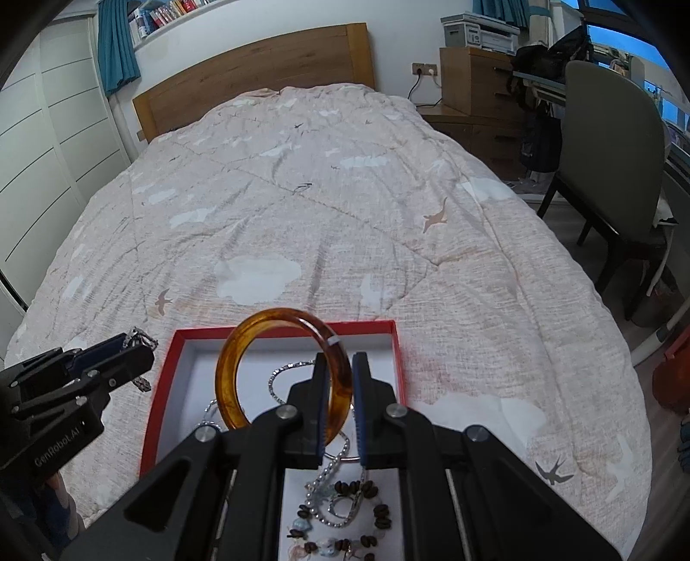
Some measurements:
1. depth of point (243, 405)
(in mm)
approximately 200 millimeters
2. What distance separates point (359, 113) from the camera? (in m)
approximately 0.742 meters
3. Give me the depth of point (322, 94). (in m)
approximately 0.941 meters
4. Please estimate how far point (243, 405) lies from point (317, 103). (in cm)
approximately 108.7 centimeters
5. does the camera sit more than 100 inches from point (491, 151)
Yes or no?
no
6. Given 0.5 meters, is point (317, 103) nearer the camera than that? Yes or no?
no
